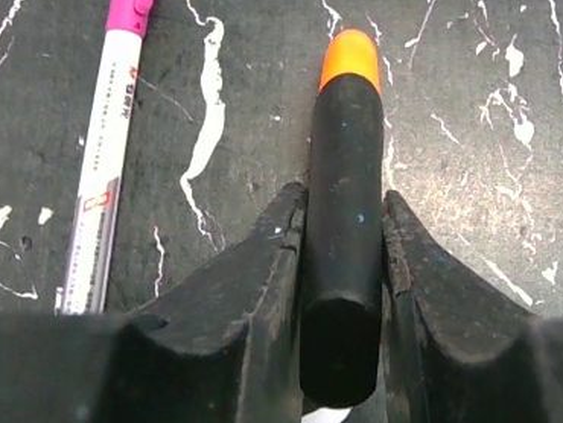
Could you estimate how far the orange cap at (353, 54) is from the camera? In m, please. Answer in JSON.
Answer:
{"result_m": 0.176}
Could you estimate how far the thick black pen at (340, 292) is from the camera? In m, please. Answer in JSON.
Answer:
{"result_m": 0.109}
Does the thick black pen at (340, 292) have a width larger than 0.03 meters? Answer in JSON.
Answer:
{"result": false}
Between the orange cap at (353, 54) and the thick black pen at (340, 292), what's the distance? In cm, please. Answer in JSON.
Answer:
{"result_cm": 8.2}
